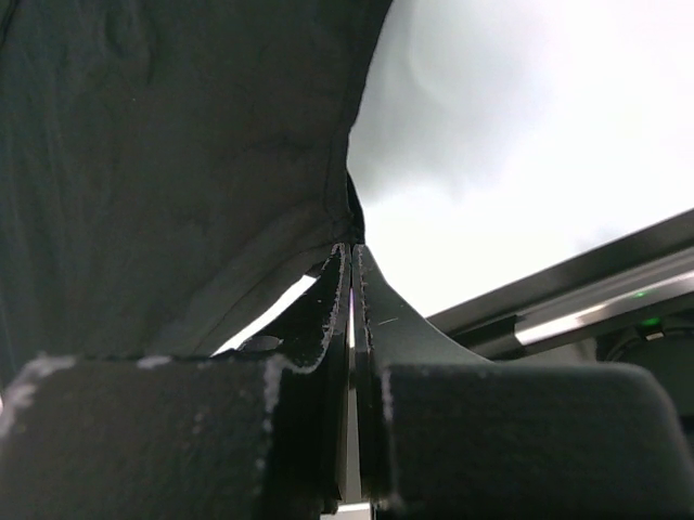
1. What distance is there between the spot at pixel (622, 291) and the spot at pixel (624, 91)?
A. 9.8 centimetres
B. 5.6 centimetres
A
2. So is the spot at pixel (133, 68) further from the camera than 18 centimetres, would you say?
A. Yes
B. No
A
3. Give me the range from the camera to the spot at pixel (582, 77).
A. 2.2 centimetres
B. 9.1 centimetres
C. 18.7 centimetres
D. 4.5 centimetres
C
